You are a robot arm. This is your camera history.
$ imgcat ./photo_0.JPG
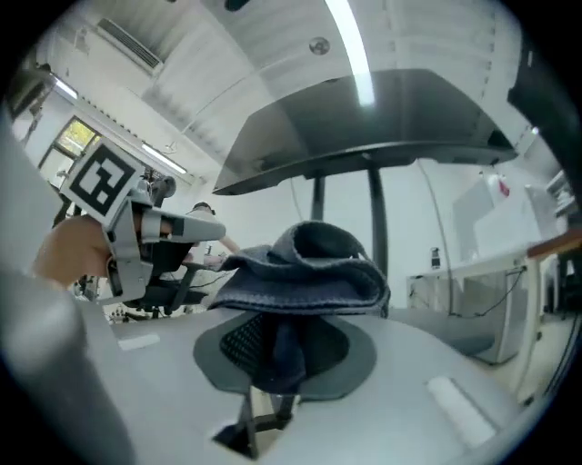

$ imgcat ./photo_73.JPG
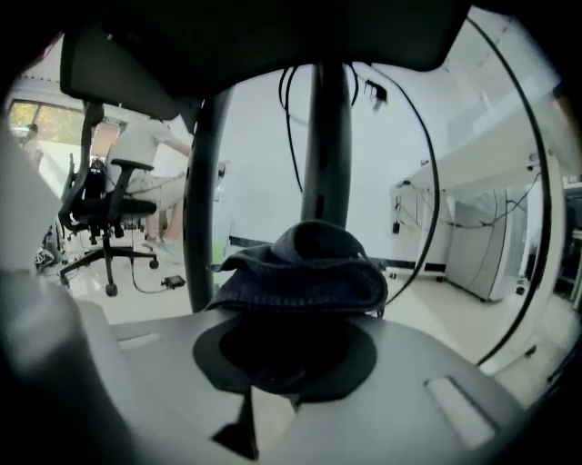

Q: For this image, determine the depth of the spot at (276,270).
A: 9.0 cm
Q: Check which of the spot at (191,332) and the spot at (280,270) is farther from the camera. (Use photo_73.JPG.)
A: the spot at (280,270)
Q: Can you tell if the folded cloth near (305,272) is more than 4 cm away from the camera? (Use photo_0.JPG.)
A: yes
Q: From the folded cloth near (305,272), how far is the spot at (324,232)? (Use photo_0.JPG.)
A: 3.5 cm
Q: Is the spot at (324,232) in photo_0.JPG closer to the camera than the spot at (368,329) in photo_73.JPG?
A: no
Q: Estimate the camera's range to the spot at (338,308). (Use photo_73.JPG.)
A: 7.4 cm
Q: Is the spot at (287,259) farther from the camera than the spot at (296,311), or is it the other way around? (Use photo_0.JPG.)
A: the spot at (287,259)
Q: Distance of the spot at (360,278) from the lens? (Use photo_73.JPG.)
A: 8.6 cm
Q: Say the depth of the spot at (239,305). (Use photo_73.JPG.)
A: 7.6 cm
